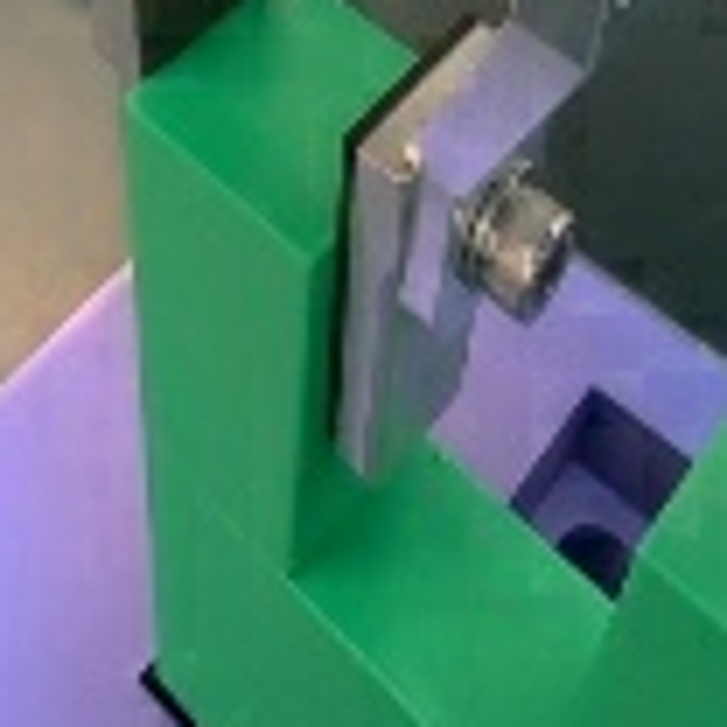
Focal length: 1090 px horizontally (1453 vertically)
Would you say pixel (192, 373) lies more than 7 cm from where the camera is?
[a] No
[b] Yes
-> b
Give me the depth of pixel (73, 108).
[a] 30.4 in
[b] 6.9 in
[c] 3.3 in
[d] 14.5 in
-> d
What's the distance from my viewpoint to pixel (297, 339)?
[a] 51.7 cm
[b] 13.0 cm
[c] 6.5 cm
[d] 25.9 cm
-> b
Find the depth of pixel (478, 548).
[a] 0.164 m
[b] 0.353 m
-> a
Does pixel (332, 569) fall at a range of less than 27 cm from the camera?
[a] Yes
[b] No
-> a
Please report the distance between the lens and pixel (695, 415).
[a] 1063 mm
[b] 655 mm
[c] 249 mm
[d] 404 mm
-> c
